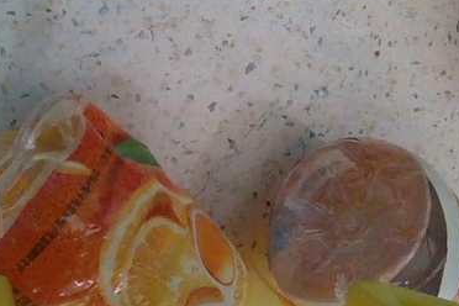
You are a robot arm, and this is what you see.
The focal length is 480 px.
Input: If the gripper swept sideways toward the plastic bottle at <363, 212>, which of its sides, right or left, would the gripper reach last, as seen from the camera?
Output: right
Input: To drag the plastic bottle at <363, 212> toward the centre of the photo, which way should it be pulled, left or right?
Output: left
